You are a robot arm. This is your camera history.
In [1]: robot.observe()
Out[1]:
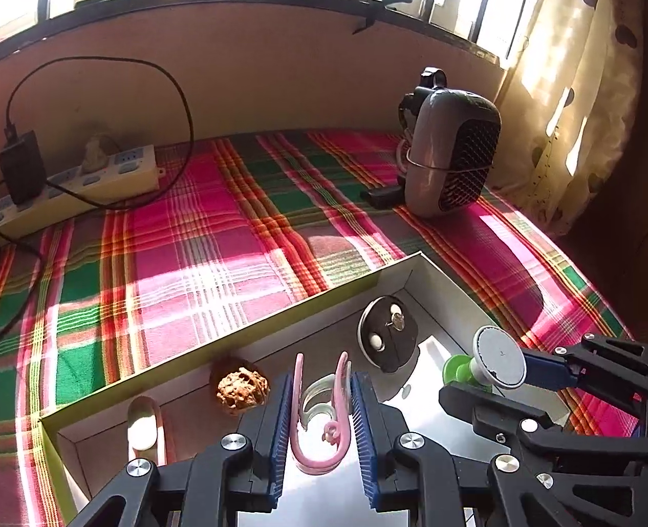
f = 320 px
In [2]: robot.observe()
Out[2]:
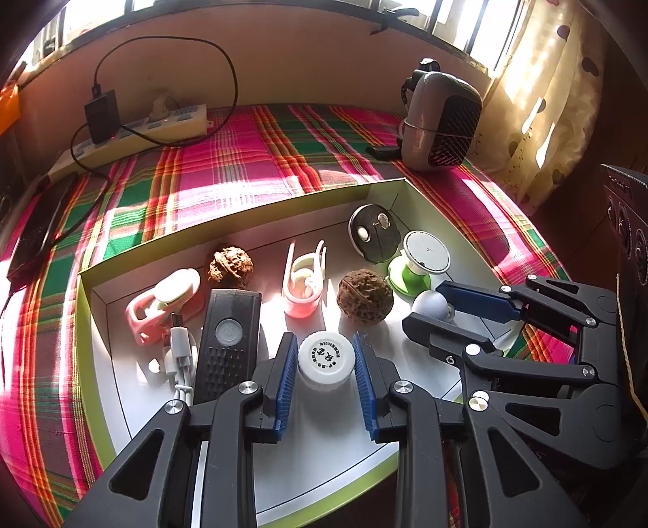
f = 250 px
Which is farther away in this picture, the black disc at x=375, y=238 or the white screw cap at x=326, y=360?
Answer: black disc
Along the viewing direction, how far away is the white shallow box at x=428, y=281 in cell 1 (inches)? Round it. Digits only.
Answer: 8
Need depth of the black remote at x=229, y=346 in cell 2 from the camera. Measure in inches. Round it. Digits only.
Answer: 4
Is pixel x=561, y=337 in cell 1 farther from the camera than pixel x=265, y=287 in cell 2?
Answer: Yes
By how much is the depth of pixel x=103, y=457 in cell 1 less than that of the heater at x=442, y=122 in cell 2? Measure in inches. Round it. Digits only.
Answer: 4
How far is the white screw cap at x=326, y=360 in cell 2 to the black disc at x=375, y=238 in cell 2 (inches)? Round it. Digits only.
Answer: 4
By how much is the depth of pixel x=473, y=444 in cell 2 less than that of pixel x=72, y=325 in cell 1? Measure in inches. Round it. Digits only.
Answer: 4
